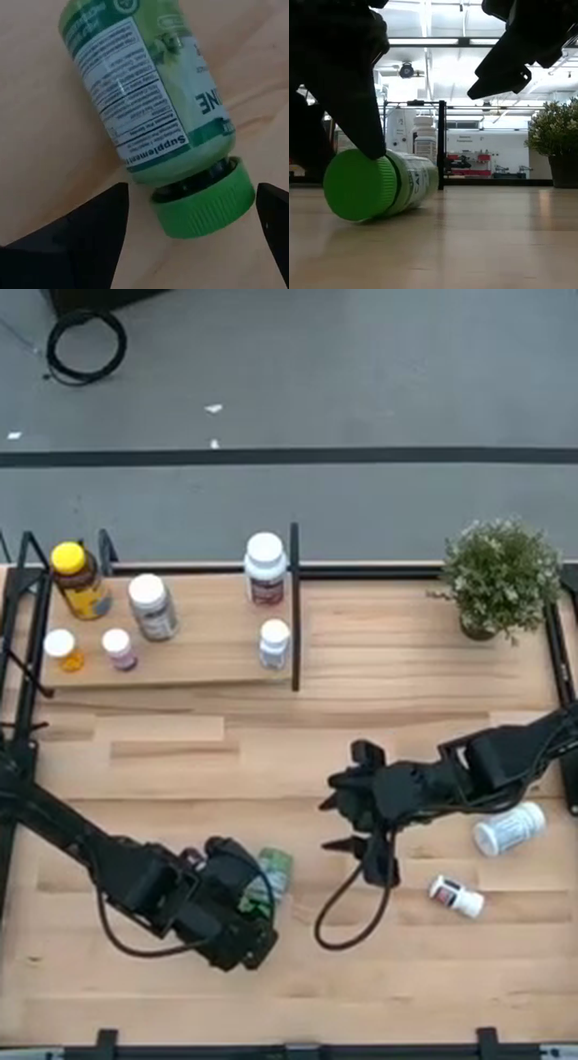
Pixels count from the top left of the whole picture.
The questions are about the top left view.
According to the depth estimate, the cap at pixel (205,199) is 98mm from the camera.
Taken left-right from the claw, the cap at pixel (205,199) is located 2mm right.
